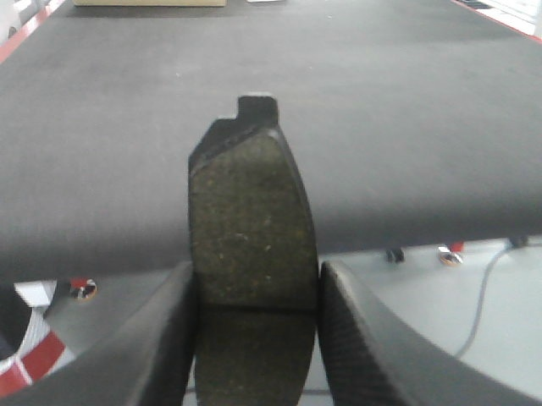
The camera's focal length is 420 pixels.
Compute the depth of the point at (82, 144) in camera coordinates. Answer in centimeters. Reply in plain English.
About 62.1cm from the camera.
Estimate the camera's range to the point at (68, 305). Answer in centimeters. Reply in plain English.
I'd say 140.7cm.
hey which is further back, the point at (198, 52) or the point at (197, 95)
Reply in plain English.
The point at (198, 52), by depth.
In terms of depth, which comes first from the camera: the point at (393, 194) or the point at (47, 392)? Reply in plain English.
The point at (47, 392) is closer to the camera.
The point at (292, 46) is how far from the camera? Answer in centimeters. Reply in plain English.
About 99.4cm from the camera.
